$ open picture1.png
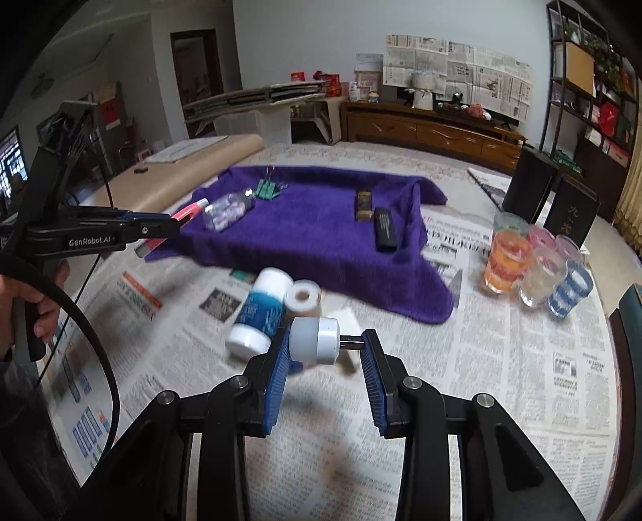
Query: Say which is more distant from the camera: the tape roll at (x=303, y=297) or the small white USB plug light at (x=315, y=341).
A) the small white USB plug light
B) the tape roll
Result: B
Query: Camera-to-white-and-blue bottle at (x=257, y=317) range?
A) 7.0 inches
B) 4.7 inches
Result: A
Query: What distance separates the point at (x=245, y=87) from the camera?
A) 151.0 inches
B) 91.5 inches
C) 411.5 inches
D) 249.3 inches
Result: B
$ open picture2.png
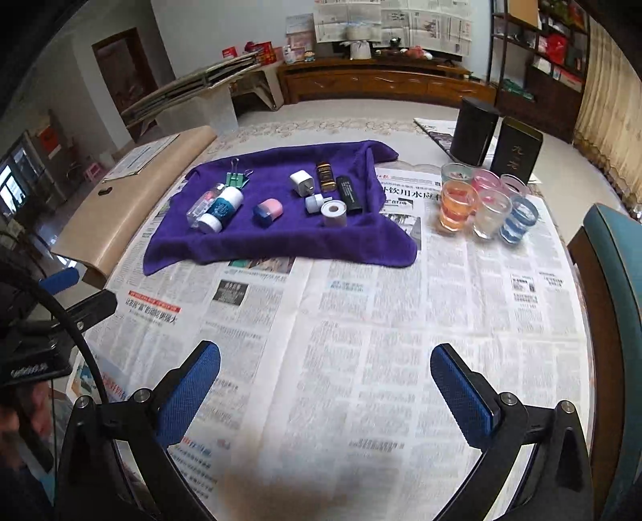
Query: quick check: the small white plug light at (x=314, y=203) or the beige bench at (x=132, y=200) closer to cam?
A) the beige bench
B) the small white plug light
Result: B
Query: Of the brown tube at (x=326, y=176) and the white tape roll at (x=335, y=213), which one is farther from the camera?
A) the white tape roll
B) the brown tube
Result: B
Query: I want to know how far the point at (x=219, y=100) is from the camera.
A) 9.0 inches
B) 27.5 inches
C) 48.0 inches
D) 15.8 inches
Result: C
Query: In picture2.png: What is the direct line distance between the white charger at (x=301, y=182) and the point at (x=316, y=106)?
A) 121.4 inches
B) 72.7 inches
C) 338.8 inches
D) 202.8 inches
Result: B
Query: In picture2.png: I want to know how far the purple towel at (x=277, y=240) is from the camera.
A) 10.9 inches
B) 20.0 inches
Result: A
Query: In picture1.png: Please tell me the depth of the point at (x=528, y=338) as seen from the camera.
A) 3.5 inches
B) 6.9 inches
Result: B
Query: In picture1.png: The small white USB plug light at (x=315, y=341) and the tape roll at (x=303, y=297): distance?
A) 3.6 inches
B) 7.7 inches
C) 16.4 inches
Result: A
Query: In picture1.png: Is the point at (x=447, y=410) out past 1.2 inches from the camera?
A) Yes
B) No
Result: A
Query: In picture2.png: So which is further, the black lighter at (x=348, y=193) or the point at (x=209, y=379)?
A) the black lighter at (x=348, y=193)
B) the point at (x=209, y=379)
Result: A
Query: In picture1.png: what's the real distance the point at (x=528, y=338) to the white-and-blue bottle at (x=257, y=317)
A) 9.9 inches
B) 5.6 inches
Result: A
